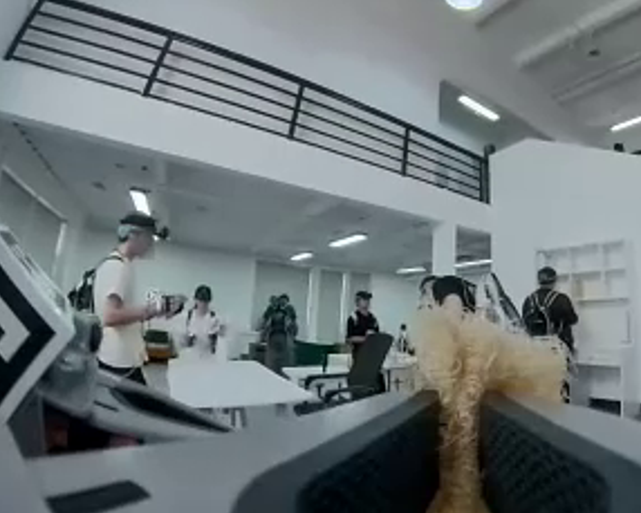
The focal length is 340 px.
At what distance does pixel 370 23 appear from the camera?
417.3cm

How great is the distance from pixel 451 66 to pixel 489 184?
2.11 m

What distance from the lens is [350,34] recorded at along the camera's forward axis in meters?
4.07

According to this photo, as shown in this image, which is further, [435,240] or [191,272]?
[191,272]

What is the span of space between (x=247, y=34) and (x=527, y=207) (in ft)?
13.24

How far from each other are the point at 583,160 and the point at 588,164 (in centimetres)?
8.9

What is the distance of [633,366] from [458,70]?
16.302 feet

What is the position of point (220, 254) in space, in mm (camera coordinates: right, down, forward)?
(-1984, -32, 7139)

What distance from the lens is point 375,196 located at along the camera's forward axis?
3.85 meters

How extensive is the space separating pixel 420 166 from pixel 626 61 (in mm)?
4662

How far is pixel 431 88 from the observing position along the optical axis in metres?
4.51

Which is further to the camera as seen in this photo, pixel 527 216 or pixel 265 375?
pixel 527 216

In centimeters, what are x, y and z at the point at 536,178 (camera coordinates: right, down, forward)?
(270.2, -101.3, 361.3)

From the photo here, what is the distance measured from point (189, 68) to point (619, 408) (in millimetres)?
5720

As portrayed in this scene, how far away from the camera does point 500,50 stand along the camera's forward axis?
4.97m

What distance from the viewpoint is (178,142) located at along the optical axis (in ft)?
10.41

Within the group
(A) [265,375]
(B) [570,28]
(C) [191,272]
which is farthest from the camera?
(C) [191,272]

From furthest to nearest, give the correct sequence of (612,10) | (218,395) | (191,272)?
1. (191,272)
2. (612,10)
3. (218,395)

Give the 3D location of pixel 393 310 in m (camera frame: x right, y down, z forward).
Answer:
(1.471, 1.146, 7.026)

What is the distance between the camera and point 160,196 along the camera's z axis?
479.6 centimetres

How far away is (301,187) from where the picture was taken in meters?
3.57

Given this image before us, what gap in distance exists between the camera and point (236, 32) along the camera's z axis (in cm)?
359.4

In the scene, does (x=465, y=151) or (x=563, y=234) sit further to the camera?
(x=465, y=151)
